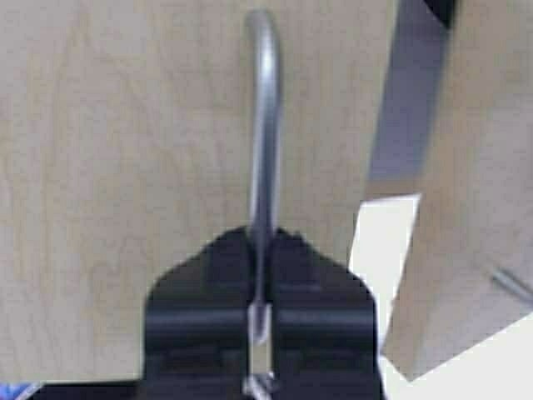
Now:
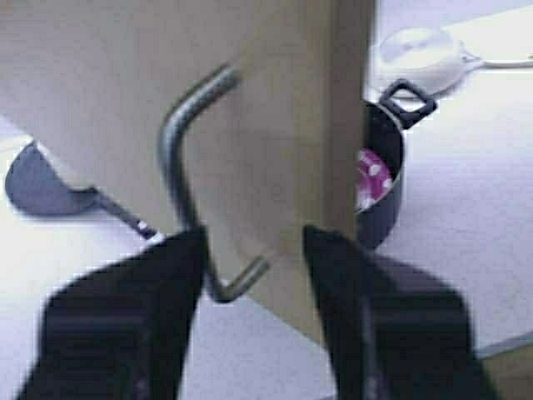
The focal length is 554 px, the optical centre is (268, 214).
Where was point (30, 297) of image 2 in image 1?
out of view
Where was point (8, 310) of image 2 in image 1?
out of view
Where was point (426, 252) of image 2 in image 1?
out of view
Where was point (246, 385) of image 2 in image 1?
out of view
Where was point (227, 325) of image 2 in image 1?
out of view
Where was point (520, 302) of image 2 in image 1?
out of view
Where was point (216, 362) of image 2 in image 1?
out of view
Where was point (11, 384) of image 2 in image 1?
out of view
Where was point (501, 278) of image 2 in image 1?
out of view
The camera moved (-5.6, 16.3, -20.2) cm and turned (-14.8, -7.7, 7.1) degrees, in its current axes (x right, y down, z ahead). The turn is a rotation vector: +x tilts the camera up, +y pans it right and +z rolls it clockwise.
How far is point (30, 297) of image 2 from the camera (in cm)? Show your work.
In image 1: out of view, so can't triangulate
Estimated depth ≈ 63.2 cm
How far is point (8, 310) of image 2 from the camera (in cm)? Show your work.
In image 1: out of view, so can't triangulate
Estimated depth ≈ 62.5 cm
